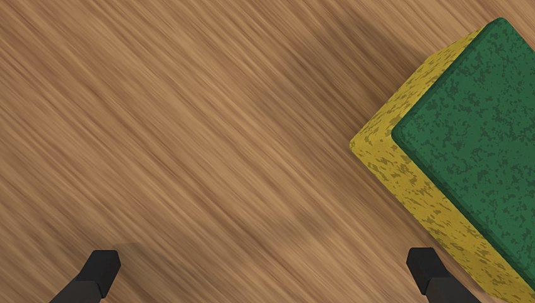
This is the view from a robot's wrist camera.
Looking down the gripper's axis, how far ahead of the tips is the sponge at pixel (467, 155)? 0.8 centimeters
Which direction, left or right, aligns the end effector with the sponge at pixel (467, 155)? right
